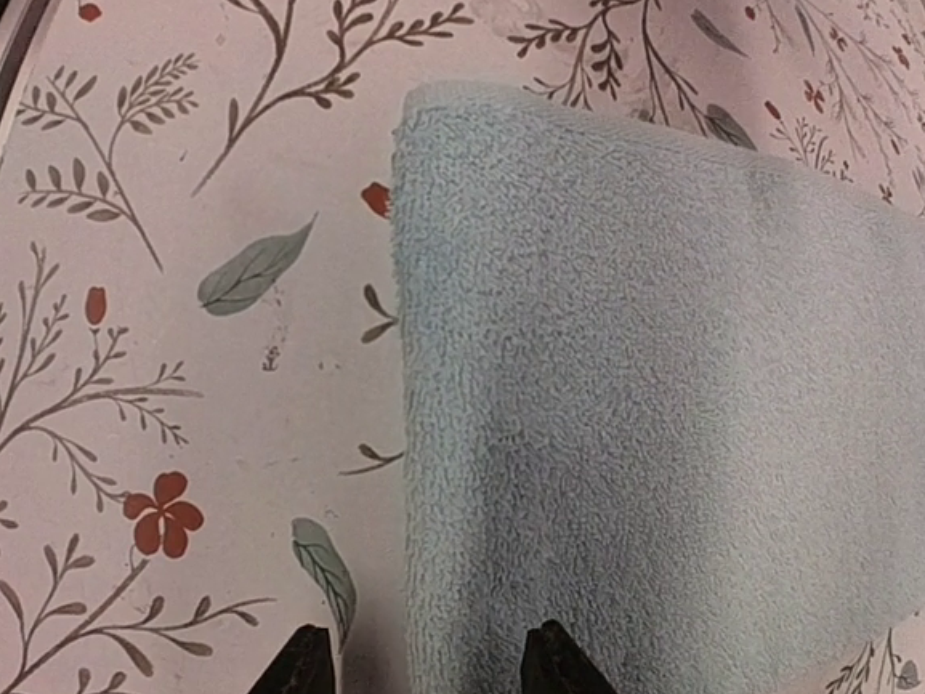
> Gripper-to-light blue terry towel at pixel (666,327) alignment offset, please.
right 6.1 centimetres, up 4.1 centimetres
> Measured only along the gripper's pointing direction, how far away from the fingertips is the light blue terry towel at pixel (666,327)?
5.9 centimetres
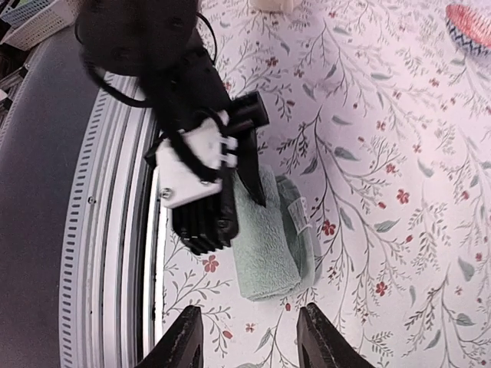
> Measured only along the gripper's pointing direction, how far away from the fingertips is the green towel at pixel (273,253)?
11.7 centimetres
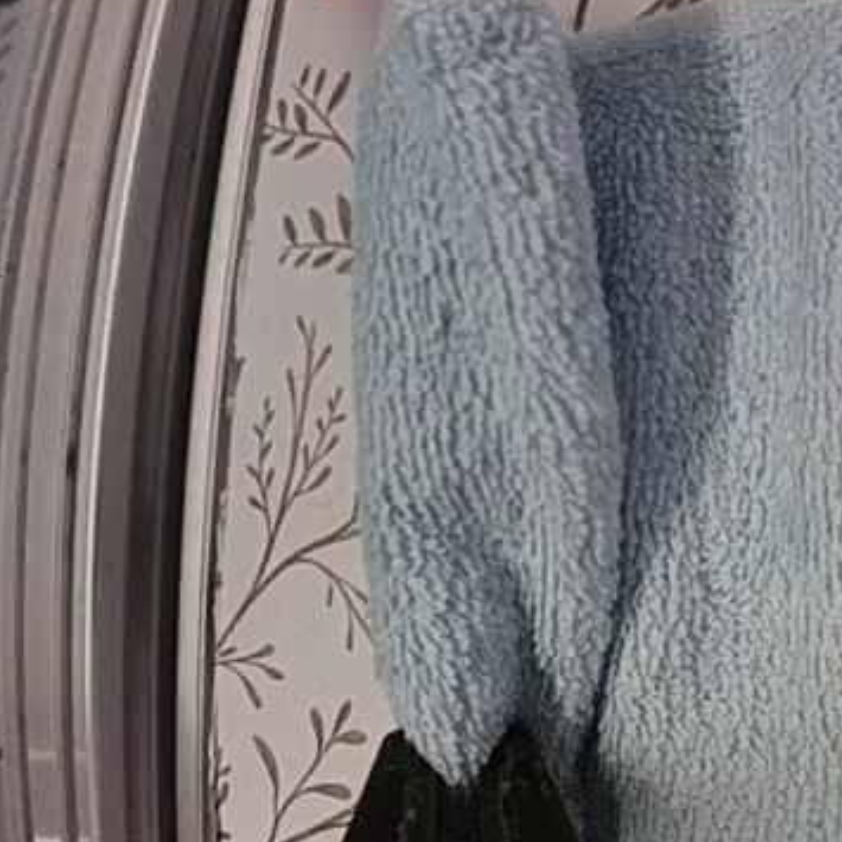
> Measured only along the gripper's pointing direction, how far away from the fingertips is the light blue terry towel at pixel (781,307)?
1.7 centimetres
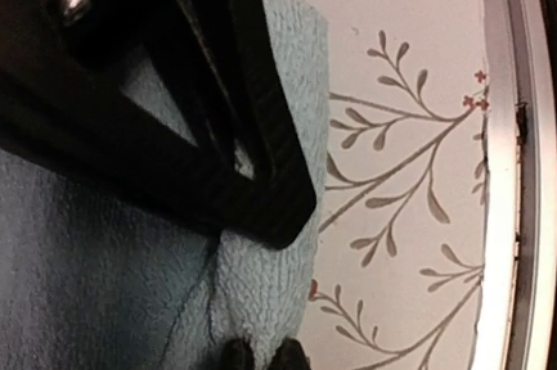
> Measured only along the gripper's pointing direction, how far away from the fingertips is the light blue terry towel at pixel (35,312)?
1.2 centimetres
